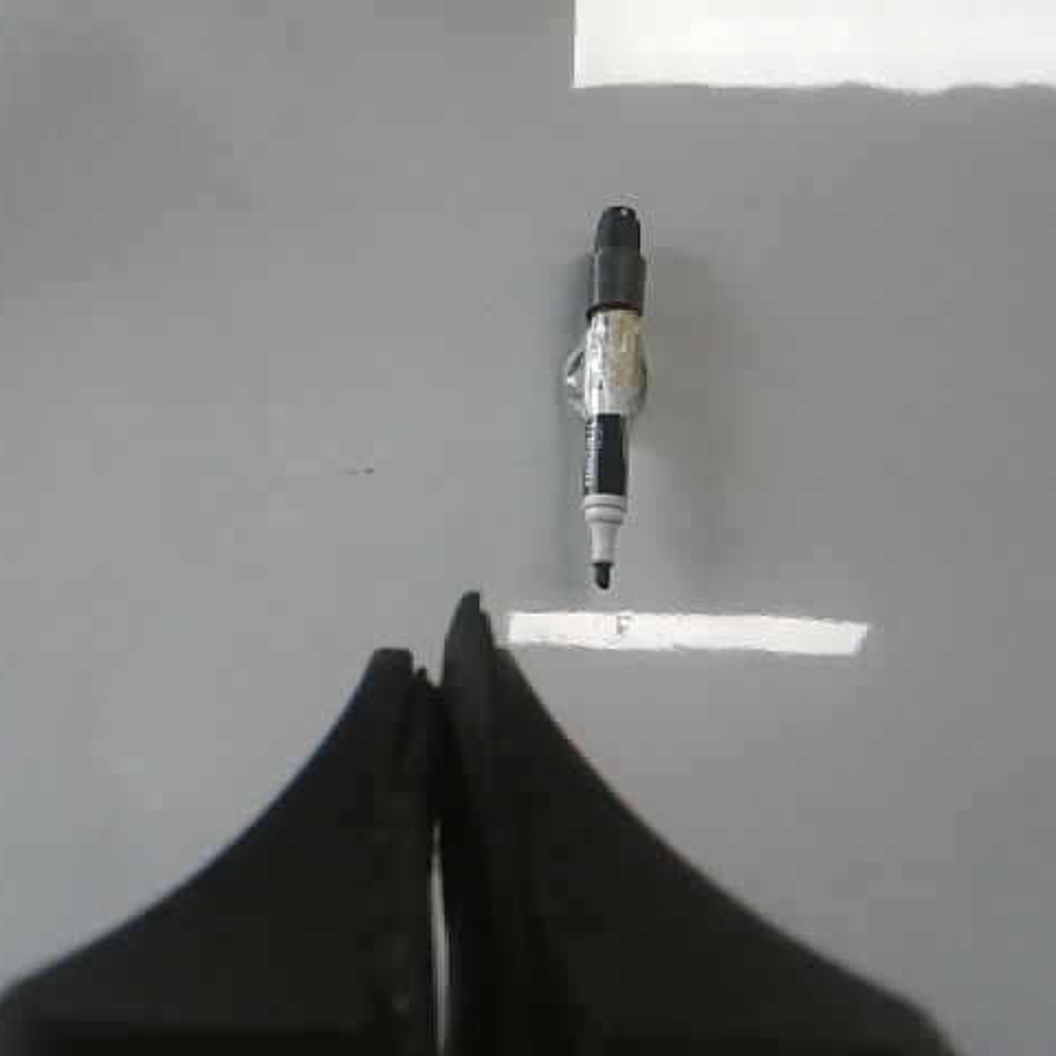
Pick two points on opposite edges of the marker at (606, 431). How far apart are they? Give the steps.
Actual span: about 13.7 cm
Opposite edges: (606, 210), (606, 588)
Apparent span = 588 - 210 = 378 px
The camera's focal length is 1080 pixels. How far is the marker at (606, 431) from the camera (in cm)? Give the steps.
Depth = focal length * actual span / apparent span = 1080 * 13.7 / 378 = 39.1 cm
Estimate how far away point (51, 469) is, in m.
0.382
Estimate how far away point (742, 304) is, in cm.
39.8
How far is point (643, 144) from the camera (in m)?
0.411
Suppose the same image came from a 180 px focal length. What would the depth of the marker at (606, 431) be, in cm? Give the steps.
Depth = focal length * actual span / apparent span = 180 * 13.7 / 378 = 6.5 cm
